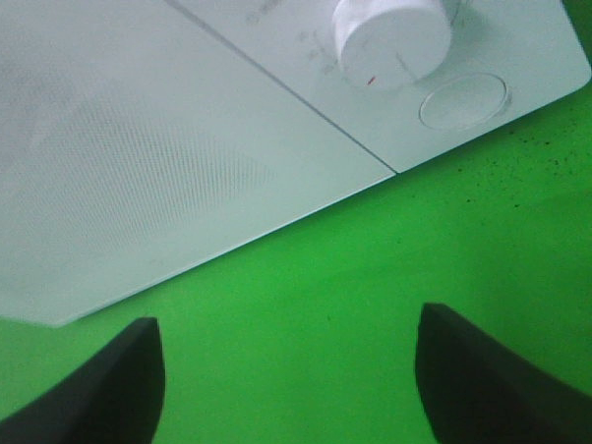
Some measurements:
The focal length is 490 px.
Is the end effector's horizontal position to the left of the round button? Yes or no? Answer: yes
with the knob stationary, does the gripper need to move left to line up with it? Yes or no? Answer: no
